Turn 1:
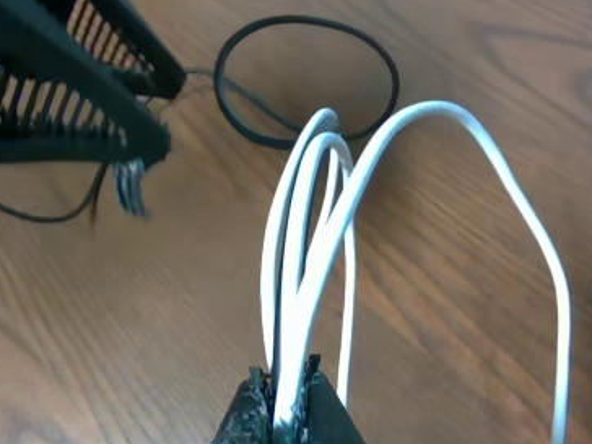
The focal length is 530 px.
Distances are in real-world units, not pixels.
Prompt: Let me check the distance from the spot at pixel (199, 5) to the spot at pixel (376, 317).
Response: Around 14.4 inches.

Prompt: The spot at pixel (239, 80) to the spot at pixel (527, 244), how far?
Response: Around 10.6 inches.

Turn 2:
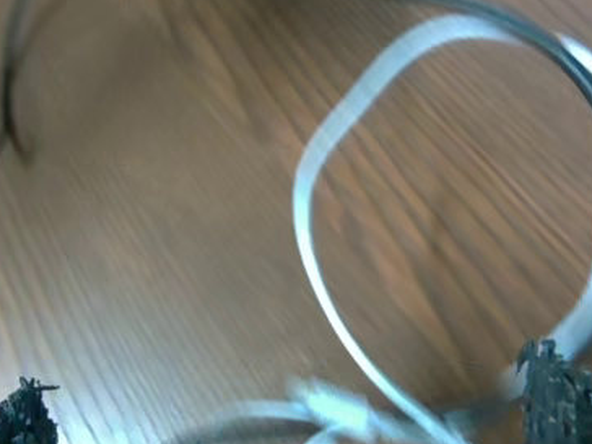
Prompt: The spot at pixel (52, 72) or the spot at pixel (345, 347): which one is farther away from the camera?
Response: The spot at pixel (52, 72).

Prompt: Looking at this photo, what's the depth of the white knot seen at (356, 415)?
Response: Around 9.4 inches.

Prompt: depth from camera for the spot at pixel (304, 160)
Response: Around 11.6 inches.

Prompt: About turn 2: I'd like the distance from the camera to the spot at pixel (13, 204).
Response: Around 11.6 inches.

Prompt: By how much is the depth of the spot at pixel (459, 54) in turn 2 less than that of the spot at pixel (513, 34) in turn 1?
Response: 5.0 inches.

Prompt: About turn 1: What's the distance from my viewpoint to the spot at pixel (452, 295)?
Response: Around 13.3 inches.

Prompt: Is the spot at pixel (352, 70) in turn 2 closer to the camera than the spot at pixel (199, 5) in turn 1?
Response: Yes.

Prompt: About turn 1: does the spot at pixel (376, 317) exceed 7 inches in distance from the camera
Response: Yes.

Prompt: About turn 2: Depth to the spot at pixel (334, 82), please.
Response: Around 12.5 inches.

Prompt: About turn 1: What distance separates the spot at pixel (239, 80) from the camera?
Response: Around 18.2 inches.

